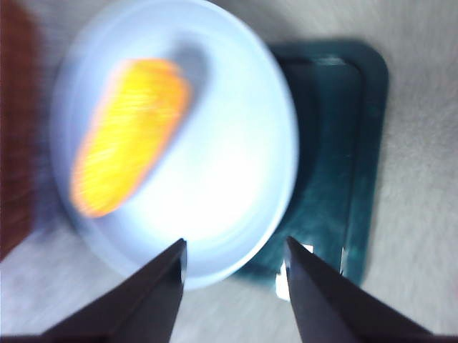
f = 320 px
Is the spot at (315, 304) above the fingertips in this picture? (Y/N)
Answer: N.
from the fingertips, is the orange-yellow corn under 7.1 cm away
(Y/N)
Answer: N
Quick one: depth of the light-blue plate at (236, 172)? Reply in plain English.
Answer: Its depth is about 22.4 cm.
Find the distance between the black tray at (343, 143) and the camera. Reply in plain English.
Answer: It's about 19.3 cm away.
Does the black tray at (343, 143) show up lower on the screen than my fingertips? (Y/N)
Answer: N.
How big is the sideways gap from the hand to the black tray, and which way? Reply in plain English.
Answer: Something like 6.4 cm to the right.
